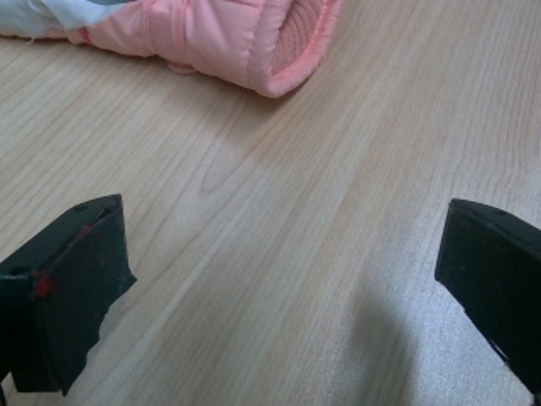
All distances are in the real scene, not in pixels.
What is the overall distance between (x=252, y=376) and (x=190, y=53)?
0.12 meters

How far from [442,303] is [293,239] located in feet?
0.17

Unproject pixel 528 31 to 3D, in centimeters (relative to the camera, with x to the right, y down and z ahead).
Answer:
(12.6, -8.4, 18.7)

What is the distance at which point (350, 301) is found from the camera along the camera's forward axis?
11.7 centimetres

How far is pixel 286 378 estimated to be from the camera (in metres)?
0.10

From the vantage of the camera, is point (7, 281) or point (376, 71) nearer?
point (7, 281)

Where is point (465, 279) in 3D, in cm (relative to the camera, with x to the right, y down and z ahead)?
(4.5, 1.8, 8.8)

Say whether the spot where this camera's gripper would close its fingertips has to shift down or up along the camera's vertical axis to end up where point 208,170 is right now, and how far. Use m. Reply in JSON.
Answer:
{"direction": "up", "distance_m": 0.020}

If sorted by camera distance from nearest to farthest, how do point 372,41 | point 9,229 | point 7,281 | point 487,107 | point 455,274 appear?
point 7,281 → point 455,274 → point 9,229 → point 487,107 → point 372,41

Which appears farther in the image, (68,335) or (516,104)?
(516,104)

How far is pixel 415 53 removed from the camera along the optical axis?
0.18 meters

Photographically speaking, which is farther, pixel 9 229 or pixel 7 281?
pixel 9 229

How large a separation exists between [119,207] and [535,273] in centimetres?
8.9

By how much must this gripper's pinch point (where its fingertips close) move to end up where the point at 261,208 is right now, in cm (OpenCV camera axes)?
(-0.6, -0.5, 2.0)

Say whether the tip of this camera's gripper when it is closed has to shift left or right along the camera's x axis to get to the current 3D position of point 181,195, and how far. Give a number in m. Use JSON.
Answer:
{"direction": "left", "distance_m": 0.036}

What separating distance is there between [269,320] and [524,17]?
0.20m

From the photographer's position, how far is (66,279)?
0.07m

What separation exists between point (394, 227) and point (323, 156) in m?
0.04

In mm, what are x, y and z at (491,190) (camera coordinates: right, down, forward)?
(81, -5, 139)

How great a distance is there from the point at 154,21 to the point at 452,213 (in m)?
0.13

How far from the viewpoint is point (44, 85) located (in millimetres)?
167

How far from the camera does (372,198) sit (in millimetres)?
137

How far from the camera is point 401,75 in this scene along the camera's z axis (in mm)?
171

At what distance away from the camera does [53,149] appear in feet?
0.48

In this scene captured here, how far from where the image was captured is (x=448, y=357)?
0.11 metres

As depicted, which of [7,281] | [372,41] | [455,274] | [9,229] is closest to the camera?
[7,281]

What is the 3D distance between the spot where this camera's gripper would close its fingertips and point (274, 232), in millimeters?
15
